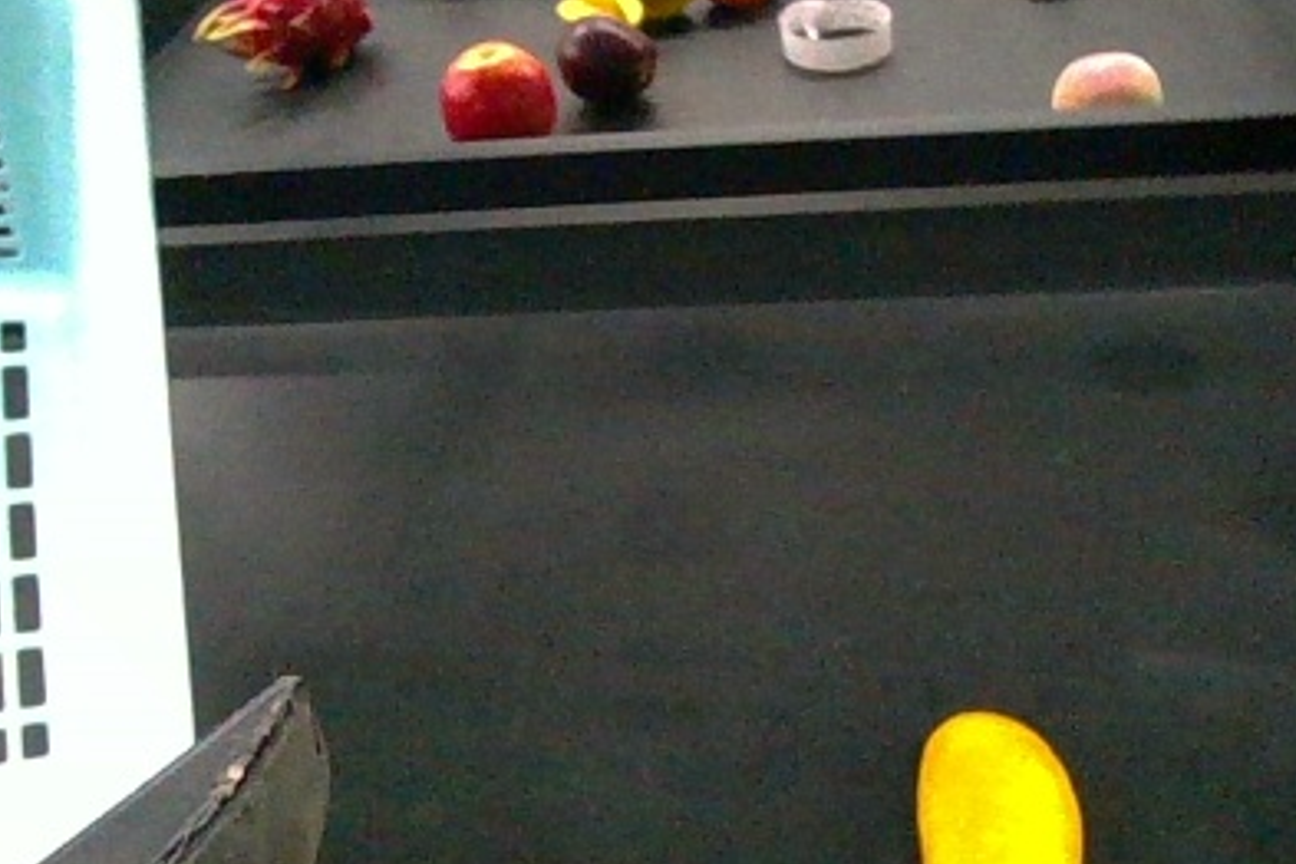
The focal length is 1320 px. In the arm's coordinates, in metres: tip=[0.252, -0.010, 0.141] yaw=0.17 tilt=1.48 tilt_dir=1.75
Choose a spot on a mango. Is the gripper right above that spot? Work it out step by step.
Mango: pixel (1004, 852)
Going straight down, the gripper lands: below the image
Gap right in the image ≈ 0.060 m
Gap up in the image ≈ 0.239 m
Image right, in the arm's axes = (cos(yaw), sin(yaw)) = (cos(0.17), sin(0.17)) = (0.986, 0.169)
Image up, in the arm's axes = (-sin(yaw), cos(yaw)) = (-0.169, 0.986)
Move = gap right × image right + gap up × image up = 0.060 × (0.986, 0.169) + 0.239 × (-0.169, 0.986) = (0.019, 0.246) m
Target = tip + move = (0.252, -0.010) + (0.019, 0.246) = (0.271, 0.236) m
Length of the move = √(0.019² + 0.246²) = 0.247 m
Lined up (within 0.02 m)? 0.247 ≥ 0.02, so no
